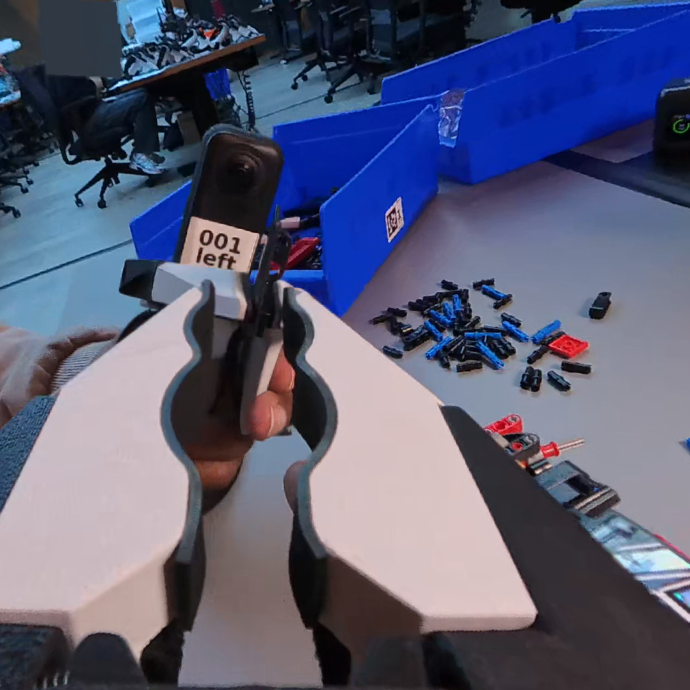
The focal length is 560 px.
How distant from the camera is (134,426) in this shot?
85 mm

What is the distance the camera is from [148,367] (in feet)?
0.319

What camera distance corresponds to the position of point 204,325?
119 mm

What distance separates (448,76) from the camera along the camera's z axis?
778 millimetres

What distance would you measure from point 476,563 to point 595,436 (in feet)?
0.903

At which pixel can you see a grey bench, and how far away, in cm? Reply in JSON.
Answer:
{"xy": [668, 296], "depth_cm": 41.1}

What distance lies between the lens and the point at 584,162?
63.2cm

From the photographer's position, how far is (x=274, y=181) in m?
0.298

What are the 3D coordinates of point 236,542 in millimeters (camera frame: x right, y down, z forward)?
(-64, 108, 303)

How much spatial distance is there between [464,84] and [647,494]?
657mm

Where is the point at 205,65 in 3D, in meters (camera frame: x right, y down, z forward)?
(-0.736, -1.421, 2.744)

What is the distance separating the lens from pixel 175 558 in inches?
2.64

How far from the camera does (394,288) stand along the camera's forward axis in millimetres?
500
